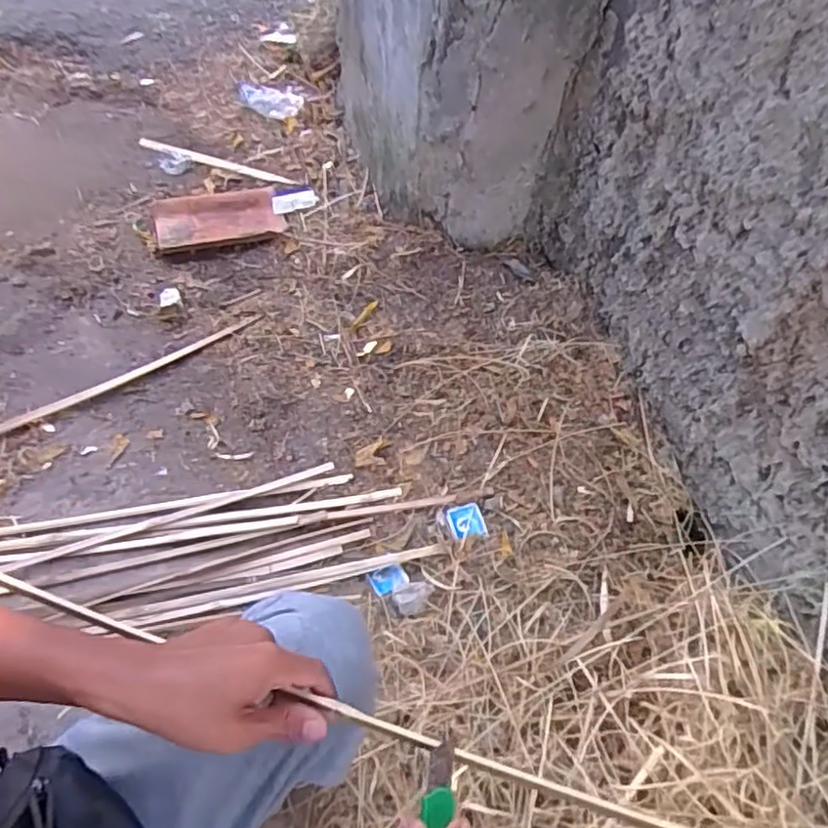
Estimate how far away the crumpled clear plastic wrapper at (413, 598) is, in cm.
104.8
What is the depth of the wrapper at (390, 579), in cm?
107.0
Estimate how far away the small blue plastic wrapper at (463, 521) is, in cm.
112.7
